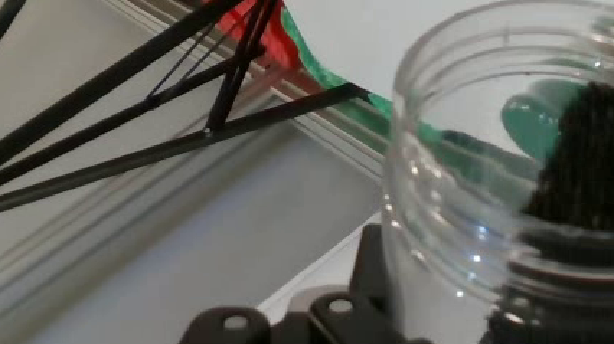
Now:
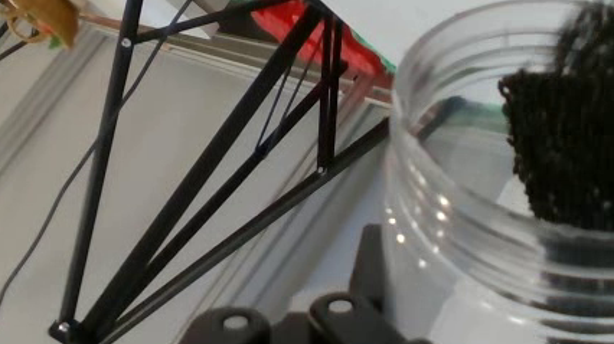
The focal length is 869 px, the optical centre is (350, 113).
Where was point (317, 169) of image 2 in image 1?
[204, 129]
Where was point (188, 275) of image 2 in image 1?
[36, 190]
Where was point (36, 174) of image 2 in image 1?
out of view
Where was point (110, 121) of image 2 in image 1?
[11, 11]
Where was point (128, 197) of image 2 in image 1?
out of view
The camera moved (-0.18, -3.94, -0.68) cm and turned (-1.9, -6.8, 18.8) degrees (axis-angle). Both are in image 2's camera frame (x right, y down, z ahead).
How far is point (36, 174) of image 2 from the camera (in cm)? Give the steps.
In image 1: out of view, so can't triangulate
Depth ~ 240.5 cm
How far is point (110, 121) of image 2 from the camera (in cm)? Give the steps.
In image 1: (11, 11)
Lens distortion: small
With the camera's turn undone = (11, 11) rotated by (1.9, 6.8, -18.8) degrees = (104, 81)
Disparity in y = 81 - 121 = -40 px
Pixels from centre = 81 - 113 = -32 px
Depth = (focal length * move down - pixels from centre * move ahead) / disparity = (869 * (-3.94) - (-32) * (-0.68)) / (-40) = (-3423.86 - 21.76) / (-40) = -3445.62 / (-40) = 86.1 cm
